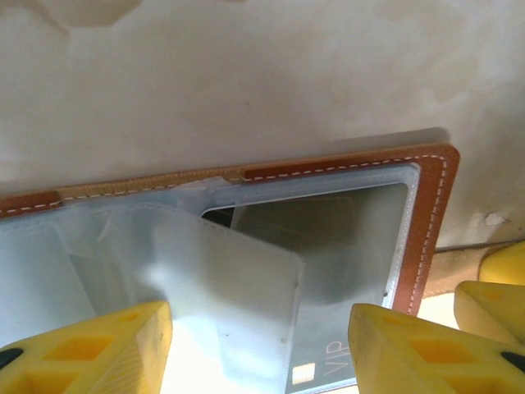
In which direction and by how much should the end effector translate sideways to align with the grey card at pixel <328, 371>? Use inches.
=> Probably 1.0 in right.
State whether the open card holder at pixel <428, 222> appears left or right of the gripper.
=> Right, as far as I can tell.
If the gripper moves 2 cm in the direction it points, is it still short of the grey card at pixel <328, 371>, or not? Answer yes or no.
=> No
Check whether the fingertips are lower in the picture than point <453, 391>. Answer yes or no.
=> No.
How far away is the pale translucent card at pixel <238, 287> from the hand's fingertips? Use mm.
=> Estimated at 12 mm.
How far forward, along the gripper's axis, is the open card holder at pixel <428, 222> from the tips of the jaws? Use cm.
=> Looks like 1.5 cm.
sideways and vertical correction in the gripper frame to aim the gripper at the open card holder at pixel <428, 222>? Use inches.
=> It's 2.0 in right and 0.9 in up in the gripper's frame.
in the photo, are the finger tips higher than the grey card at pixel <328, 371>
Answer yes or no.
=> Yes.
